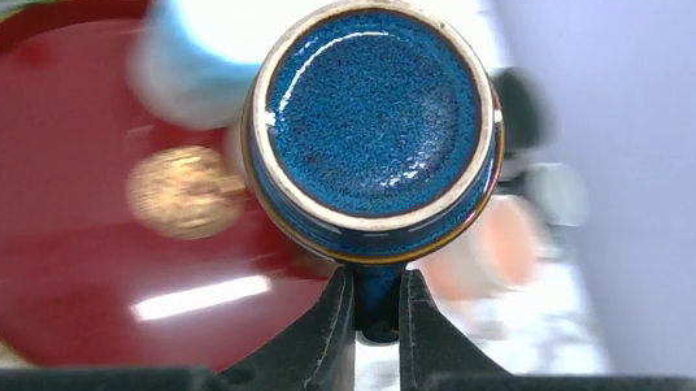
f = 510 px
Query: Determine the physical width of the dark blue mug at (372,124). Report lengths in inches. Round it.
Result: Roughly 2 in.
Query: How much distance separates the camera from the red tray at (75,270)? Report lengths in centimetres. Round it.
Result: Roughly 31 cm.
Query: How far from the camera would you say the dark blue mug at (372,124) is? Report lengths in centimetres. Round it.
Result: Roughly 10 cm.
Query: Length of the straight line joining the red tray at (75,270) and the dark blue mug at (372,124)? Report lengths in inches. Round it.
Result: Roughly 11 in.
